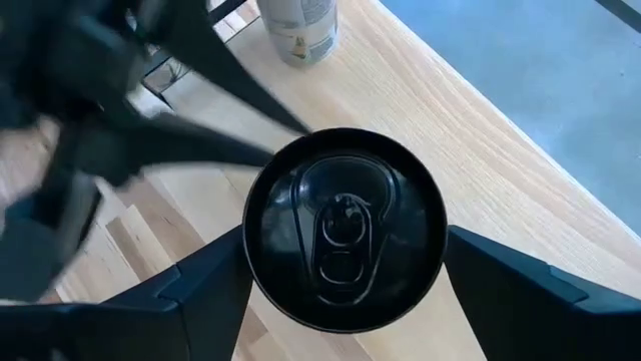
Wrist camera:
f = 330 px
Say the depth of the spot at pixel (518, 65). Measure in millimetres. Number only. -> 1329
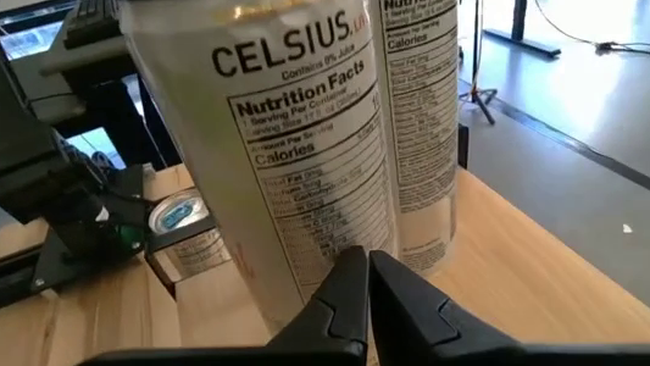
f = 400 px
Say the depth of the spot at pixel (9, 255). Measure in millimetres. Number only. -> 508
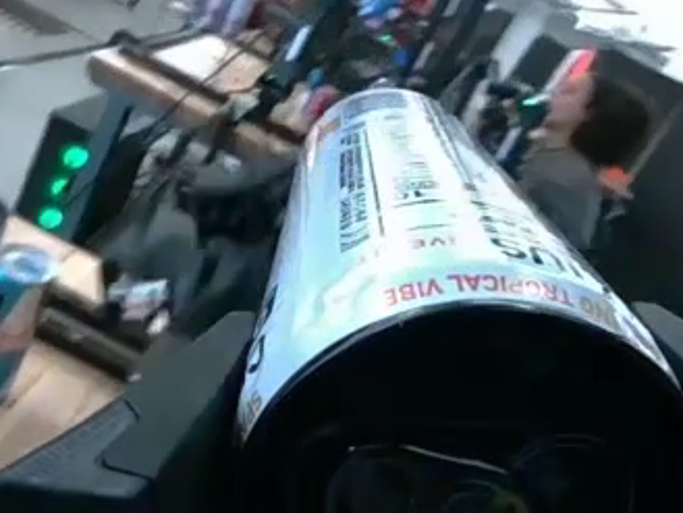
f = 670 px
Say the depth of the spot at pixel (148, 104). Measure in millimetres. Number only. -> 1653
